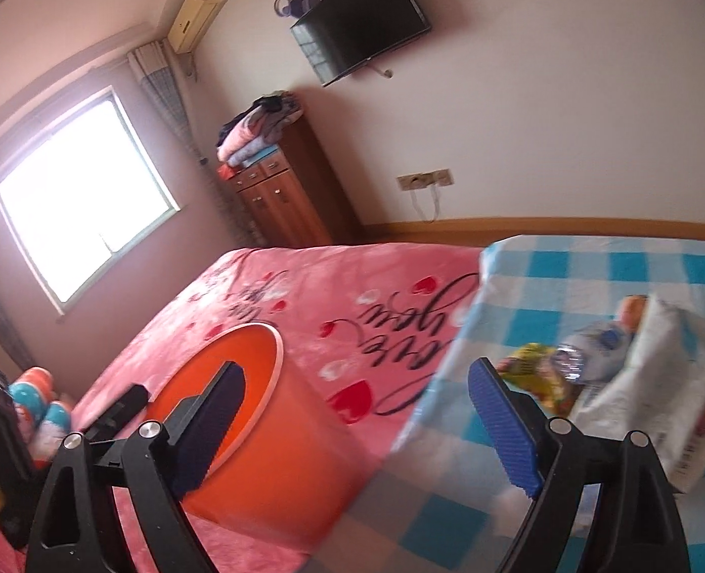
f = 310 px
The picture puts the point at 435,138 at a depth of 1393mm.
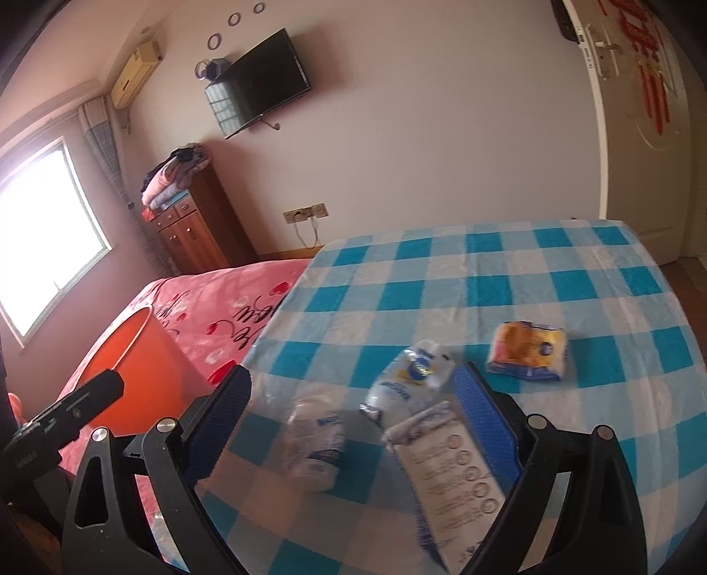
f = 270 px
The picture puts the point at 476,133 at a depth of 1053mm.
